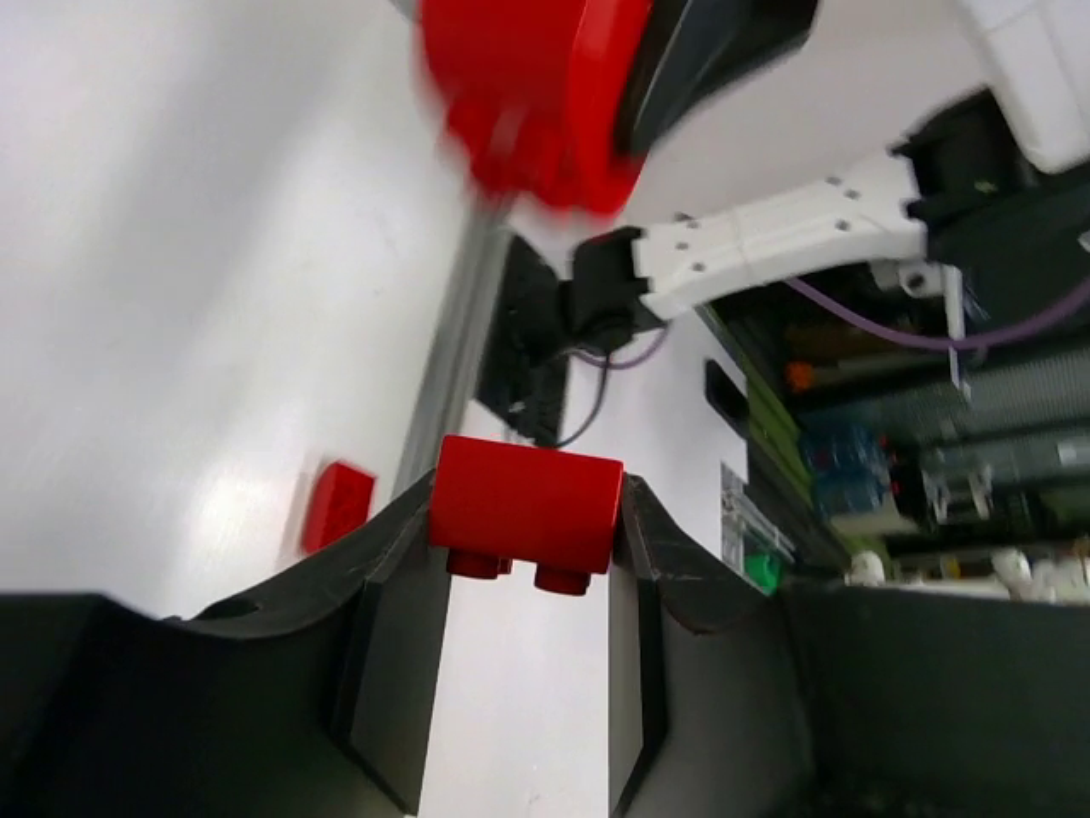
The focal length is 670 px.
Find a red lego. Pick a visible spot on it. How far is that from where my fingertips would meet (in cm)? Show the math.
Where the fingertips would meet: at (517, 490), depth ≈ 14.9 cm
Red lego: at (525, 506), depth ≈ 11.2 cm
Forward = object depth - fingertip depth = 11.2 - 14.9 = -3.7 cm
Right of the fingertips ≈ 0.3 cm
Down from the fingertips ≈ -0.1 cm
Distance = √(forward² + right² + down²) = √((-3.7)² + 0.3² + (-0.1)²) = 3.7 cm
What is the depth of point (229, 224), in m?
0.410
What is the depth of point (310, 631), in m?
0.063
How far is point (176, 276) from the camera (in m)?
0.375
